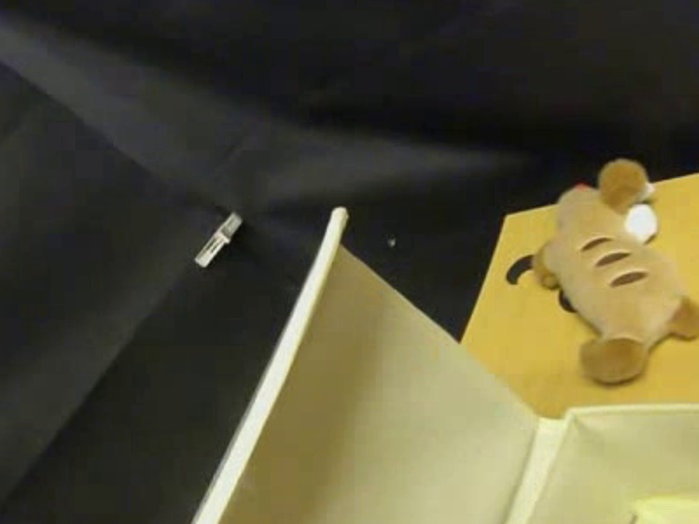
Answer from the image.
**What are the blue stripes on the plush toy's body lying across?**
The stripes are dark brown, not blue; they run across its tan body.

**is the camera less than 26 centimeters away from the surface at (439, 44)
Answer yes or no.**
no

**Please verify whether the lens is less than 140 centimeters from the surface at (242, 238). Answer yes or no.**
yes

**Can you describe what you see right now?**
A brown plush toy with dark stripes lies on a yellow-orange surface at the right, next to an open cream-colored item with raised panels, with a small silvery clip-like object on black cloth to the left.

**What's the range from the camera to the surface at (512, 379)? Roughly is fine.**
61 centimeters

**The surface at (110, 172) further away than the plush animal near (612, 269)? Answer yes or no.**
yes

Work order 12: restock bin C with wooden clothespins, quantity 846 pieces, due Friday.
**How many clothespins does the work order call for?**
846 pieces

